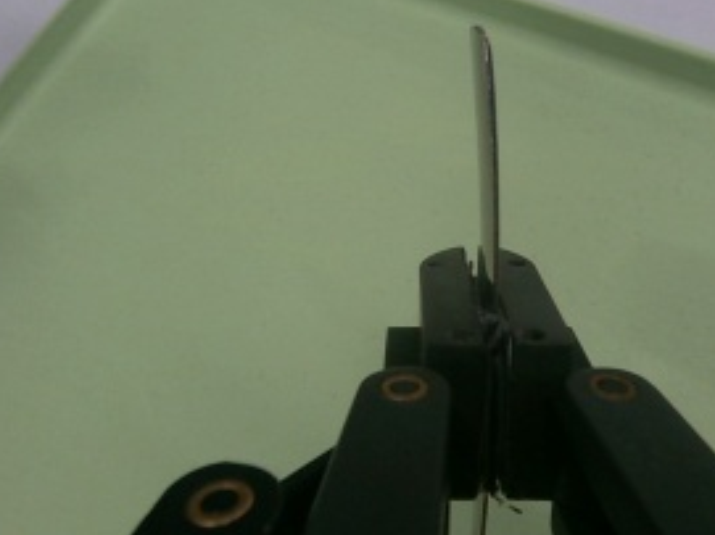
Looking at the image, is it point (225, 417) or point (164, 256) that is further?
point (164, 256)

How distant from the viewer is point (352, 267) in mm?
190

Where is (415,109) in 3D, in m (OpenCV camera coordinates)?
(0.021, -0.056, 0.200)

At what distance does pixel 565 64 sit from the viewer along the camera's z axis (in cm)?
18.2

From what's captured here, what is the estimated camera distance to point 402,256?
184mm

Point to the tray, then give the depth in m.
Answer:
(193, 212), 0.225 m

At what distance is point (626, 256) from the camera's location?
155mm

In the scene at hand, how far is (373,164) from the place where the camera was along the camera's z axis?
0.200 m

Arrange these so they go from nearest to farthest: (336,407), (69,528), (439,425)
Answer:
(439,425)
(336,407)
(69,528)

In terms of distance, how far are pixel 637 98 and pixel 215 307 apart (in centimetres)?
15.5

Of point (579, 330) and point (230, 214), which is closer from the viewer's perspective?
point (579, 330)

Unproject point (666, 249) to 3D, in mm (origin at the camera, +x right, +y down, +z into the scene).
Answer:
(86, -5, 151)

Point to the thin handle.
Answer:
[486, 146]

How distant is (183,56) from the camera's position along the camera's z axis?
0.256 metres

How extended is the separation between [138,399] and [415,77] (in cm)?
14.8

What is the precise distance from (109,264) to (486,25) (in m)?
0.167

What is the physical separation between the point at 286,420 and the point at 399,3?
158 mm

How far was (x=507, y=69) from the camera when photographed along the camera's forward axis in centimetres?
19.0

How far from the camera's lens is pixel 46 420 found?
0.717 ft
